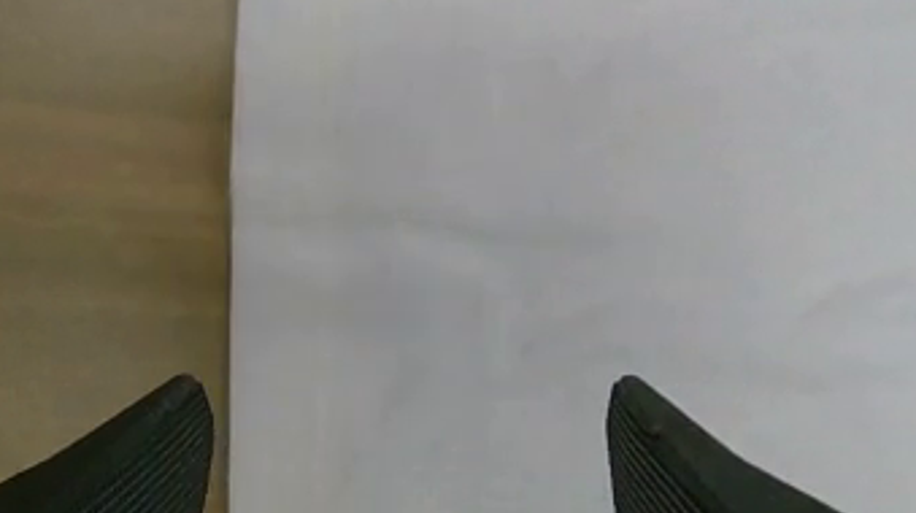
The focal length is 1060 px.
What distance along the pointing axis separates the jaws from the white cloth at (x=814, y=66)? Roughly is fine. Answer in a sentence. Answer: Along the gripper's pointing direction, the white cloth at (x=814, y=66) lies ahead of the fingertips by 0.11 metres.
Is the arm lined up on the white cloth at (x=814, y=66), give or take 0.05 metres? Answer: no
